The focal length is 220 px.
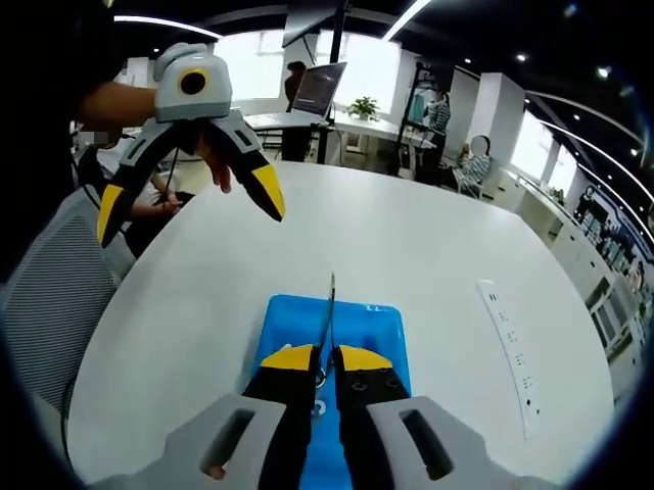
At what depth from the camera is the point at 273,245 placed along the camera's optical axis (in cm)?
32.2

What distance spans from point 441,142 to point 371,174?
1800mm

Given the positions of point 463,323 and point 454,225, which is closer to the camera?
point 463,323

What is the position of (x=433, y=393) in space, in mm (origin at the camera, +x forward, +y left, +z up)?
(172, -112, -154)

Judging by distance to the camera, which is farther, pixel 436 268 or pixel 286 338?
pixel 436 268

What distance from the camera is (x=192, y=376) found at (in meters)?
0.15

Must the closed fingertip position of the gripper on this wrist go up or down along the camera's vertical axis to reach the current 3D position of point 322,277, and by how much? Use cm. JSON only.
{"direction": "up", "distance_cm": 2.4}

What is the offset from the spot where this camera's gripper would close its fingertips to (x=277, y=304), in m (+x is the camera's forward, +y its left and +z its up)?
(0.061, 0.050, 0.012)

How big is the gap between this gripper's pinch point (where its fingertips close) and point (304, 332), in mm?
97

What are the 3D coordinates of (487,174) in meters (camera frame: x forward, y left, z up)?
(1.650, -1.615, 0.762)

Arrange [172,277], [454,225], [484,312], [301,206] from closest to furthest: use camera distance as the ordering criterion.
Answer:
[172,277] < [484,312] < [301,206] < [454,225]

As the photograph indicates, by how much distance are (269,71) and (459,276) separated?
4382mm

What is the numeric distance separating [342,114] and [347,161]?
74.6 centimetres

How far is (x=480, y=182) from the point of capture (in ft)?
5.50

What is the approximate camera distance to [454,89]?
269.4 cm

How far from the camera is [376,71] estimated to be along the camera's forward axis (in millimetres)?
2875

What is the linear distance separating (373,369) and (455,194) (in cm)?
76.6

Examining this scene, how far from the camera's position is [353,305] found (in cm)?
19.4

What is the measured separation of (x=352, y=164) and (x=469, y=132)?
2.65 metres

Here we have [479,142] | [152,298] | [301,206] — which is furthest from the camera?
[479,142]

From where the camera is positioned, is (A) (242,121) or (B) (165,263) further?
(B) (165,263)

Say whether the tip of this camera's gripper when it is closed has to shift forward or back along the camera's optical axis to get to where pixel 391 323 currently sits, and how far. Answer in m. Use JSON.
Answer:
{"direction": "forward", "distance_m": 0.065}

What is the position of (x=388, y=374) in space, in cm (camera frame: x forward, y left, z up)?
(7.7, -2.5, -5.2)

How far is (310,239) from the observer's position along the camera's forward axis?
1.133 feet

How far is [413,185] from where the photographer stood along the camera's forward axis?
638 millimetres

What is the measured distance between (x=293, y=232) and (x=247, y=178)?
0.636ft

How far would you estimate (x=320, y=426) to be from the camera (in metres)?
0.14
